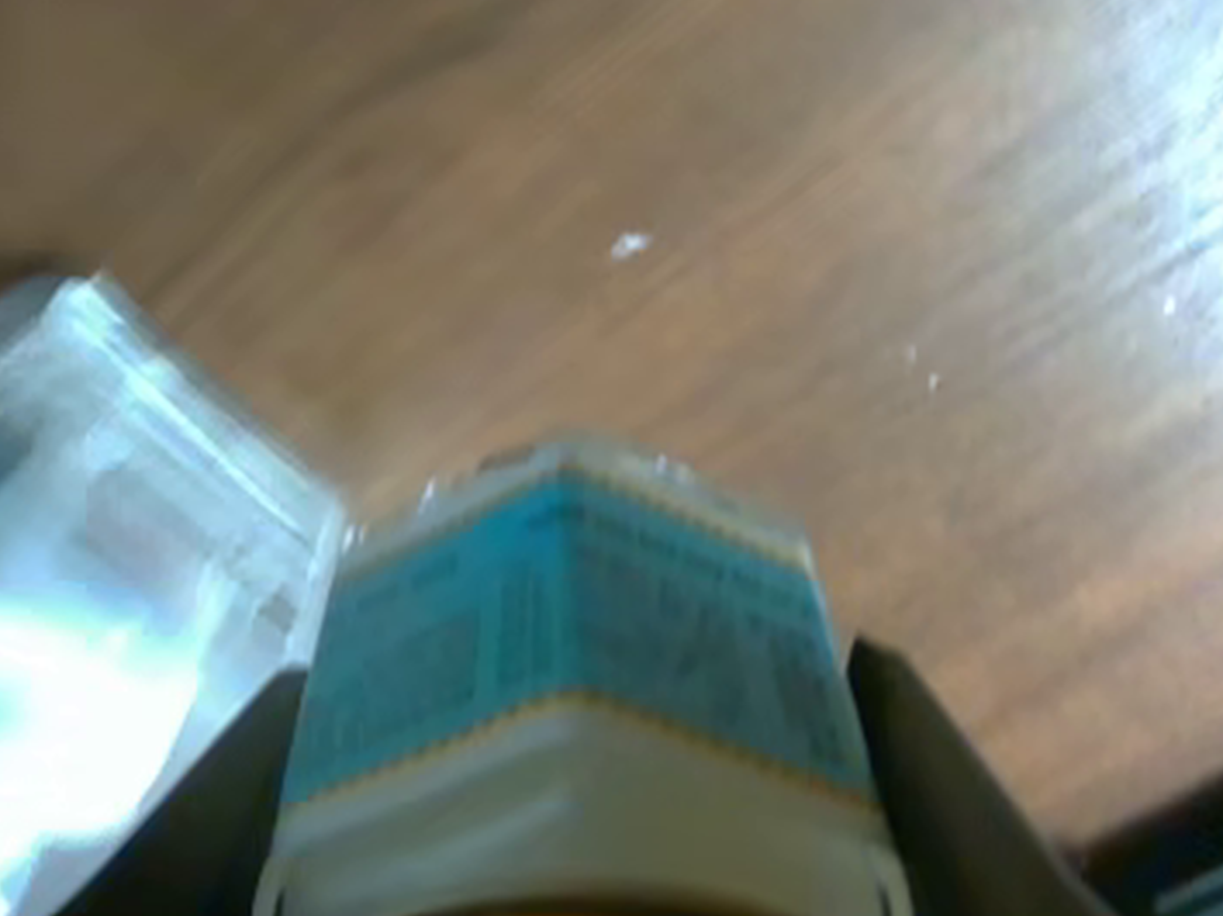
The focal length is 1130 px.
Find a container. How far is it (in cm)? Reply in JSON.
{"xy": [578, 751], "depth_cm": 6.1}
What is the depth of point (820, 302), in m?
0.280
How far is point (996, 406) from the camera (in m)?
0.289
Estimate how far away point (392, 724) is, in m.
0.069
